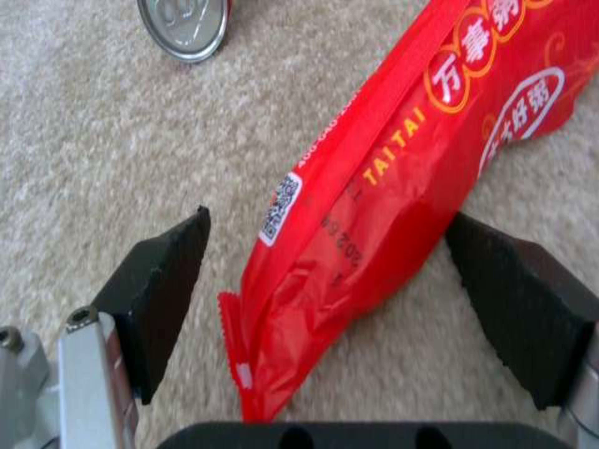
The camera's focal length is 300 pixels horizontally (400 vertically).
Tell me the distance from the viewpoint to the red wrapper seen at (386, 162). (Unit: cm)
about 9.5 centimeters

Tell me the distance from the viewpoint to the spot at pixel (258, 83). (Unit: cm)
about 17.0 centimeters

Tell me the distance from the viewpoint to the spot at pixel (147, 136). (Unit: cm)
about 17.4 centimeters

